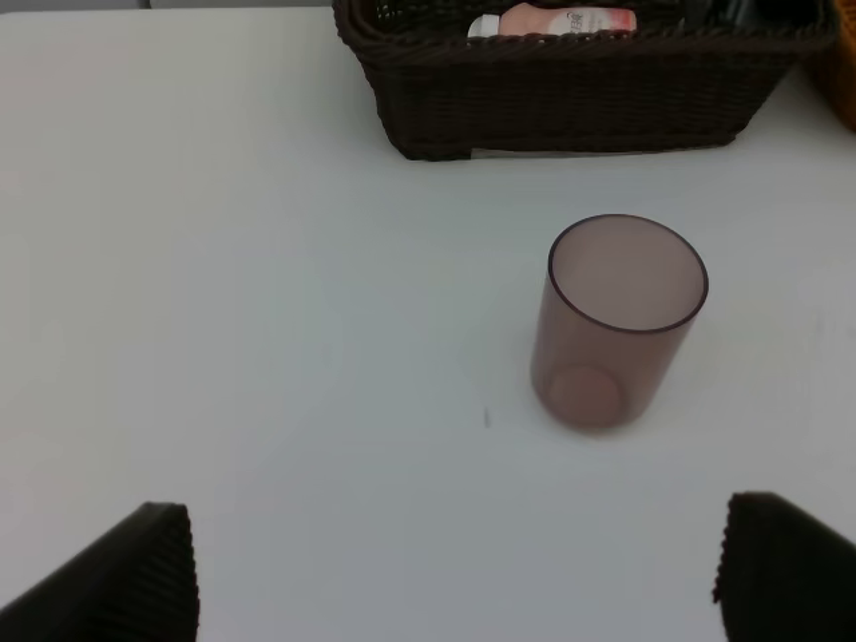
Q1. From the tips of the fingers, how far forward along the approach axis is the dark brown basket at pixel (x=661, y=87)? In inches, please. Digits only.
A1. 15.9

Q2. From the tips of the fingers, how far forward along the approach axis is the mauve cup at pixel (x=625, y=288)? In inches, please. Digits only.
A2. 10.5

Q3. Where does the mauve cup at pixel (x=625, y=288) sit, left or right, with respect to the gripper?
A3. right

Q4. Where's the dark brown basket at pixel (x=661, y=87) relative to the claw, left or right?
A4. right

